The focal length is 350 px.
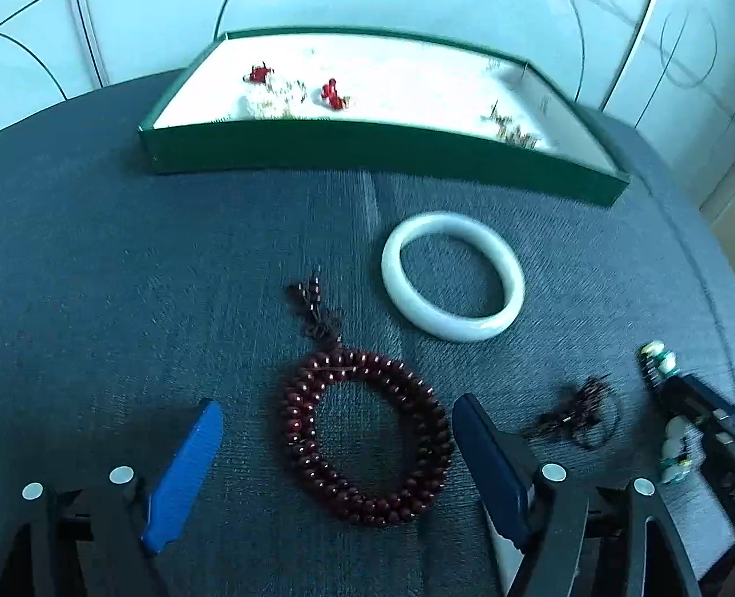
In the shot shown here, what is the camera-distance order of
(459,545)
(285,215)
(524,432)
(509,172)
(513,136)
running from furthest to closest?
(513,136)
(509,172)
(285,215)
(524,432)
(459,545)

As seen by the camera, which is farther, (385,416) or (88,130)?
(88,130)

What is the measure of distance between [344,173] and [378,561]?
19.3 centimetres

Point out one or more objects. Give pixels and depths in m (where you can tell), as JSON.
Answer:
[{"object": "white jade bangle", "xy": [452, 275]}, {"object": "green jewelry box", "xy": [380, 143], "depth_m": 0.181}, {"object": "dark red bead bracelet", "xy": [366, 443]}]

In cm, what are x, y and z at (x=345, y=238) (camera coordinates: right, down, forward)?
(-1.1, -2.9, 16.9)

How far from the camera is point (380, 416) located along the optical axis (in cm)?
12.5

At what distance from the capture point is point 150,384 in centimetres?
11.9

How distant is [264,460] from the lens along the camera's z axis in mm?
112

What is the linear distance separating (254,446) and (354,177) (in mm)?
152

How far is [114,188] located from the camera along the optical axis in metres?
0.176

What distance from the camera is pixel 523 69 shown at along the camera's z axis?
306 millimetres

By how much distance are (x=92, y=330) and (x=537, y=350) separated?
210 millimetres

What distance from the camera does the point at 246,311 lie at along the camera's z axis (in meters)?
0.143

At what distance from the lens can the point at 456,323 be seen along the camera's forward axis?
0.141 meters

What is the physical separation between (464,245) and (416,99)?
16.2 centimetres

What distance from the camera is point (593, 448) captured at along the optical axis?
126 mm

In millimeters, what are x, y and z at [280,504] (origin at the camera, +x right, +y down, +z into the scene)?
(-29, 72, 105)

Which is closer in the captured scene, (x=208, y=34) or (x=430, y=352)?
(x=430, y=352)
